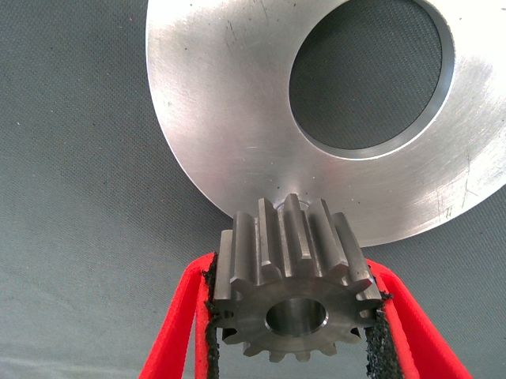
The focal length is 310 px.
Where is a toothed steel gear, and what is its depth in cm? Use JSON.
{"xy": [296, 290], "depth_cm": 7.3}
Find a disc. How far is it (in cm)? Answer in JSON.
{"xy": [222, 55], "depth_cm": 9.0}
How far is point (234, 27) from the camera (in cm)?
8.6
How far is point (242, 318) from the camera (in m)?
0.08
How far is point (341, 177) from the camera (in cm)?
11.2
